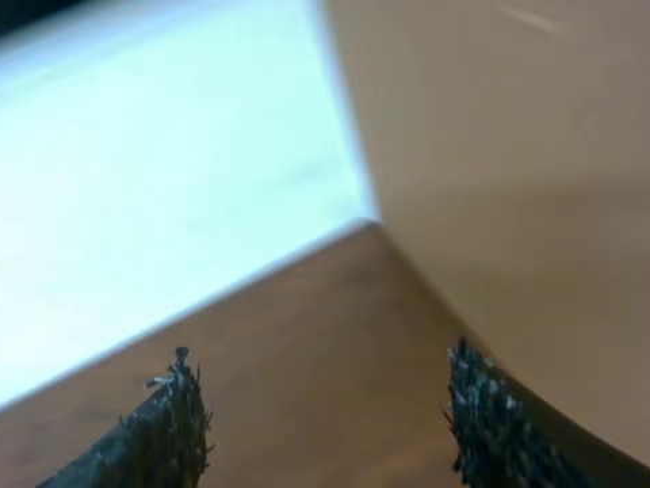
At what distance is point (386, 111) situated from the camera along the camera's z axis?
1.514 feet

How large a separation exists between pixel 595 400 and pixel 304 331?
32.1 cm

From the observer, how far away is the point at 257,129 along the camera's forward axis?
0.521 m

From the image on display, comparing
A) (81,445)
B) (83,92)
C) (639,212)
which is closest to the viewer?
(639,212)

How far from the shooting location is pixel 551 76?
25.1 cm

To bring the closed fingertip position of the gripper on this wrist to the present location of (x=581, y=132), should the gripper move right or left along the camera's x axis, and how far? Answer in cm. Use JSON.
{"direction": "right", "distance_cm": 14.8}

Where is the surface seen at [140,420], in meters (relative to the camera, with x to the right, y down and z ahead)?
(-0.031, 0.030, 0.073)

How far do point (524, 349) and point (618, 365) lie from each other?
0.117 m

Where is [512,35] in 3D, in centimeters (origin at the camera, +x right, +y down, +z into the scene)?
(11.2, -12.4, 26.4)

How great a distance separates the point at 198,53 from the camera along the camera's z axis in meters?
0.448

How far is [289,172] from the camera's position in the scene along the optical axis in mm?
573

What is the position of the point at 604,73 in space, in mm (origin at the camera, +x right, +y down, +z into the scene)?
(139, -84, 220)

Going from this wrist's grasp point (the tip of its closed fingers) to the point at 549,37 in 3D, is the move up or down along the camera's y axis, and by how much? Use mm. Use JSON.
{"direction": "up", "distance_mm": 147}

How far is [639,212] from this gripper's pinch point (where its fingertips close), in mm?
232

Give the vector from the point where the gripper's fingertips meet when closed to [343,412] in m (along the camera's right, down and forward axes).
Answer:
(0.023, 0.149, 0.384)

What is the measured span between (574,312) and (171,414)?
338mm

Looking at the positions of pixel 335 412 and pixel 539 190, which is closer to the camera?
pixel 539 190

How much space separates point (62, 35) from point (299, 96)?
9.71 inches

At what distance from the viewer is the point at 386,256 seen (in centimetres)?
61.7

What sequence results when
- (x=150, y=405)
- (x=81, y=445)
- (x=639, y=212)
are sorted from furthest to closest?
(x=81, y=445) → (x=639, y=212) → (x=150, y=405)

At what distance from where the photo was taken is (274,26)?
464mm

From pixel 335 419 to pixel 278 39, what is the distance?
16.34 inches

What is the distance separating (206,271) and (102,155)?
21.0cm

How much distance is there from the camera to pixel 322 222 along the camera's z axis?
2.114ft

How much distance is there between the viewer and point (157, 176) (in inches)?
19.82

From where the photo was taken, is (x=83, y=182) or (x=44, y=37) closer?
(x=44, y=37)

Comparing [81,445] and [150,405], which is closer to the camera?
[150,405]
